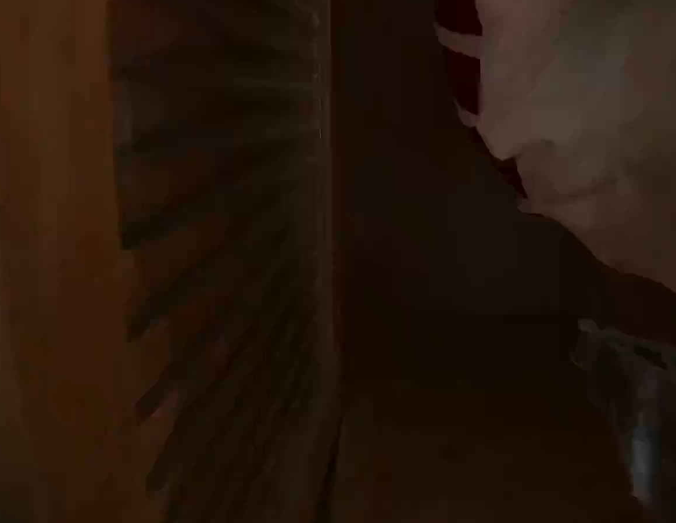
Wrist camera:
> Camera-to-point <475, 15> range? In mm, please. No need to be exact.
I'd say 132 millimeters.
> What's the z-distance of point <439, 344> from the camera? In mm, please. No need to be exact.
The camera is 332 millimeters from point <439, 344>.
> Measure how much further back point <598, 453> is relative to point <624, 68>. In mm, please. No need to be exact.
Roughly 102 millimeters farther from the camera.
> More than 200 millimeters between the camera and point <460, 59>?
nope
> What's the depth to point <452, 448>? In mm, please. No need to be exact.
242 millimeters or so.
